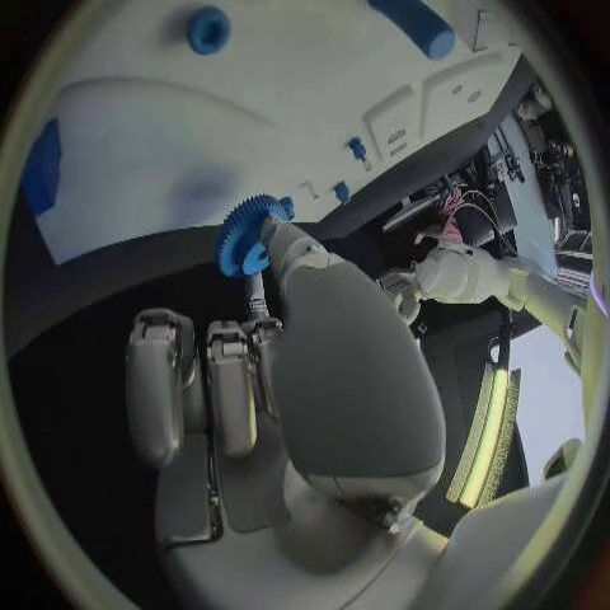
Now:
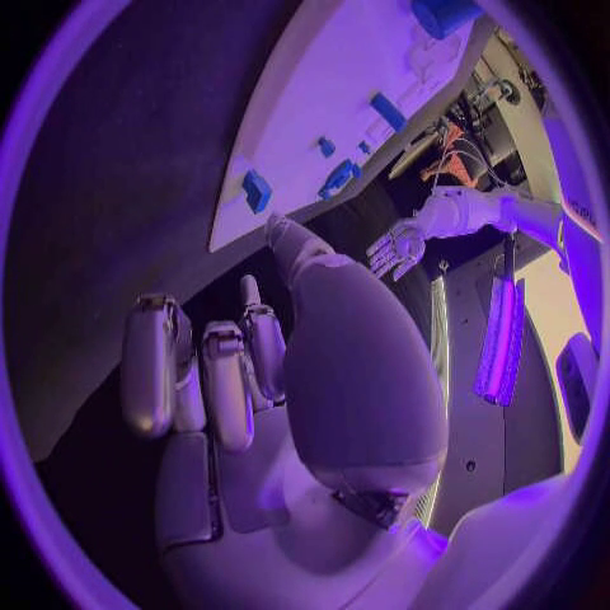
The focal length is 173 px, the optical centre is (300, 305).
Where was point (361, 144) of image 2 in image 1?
[353, 143]
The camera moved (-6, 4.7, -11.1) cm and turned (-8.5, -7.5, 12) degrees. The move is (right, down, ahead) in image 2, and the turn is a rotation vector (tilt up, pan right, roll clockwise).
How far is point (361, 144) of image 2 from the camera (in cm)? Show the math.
Same point in image 1: (353, 143)
Lens distortion: too large to triangulate
Depth ≈ 23.1 cm
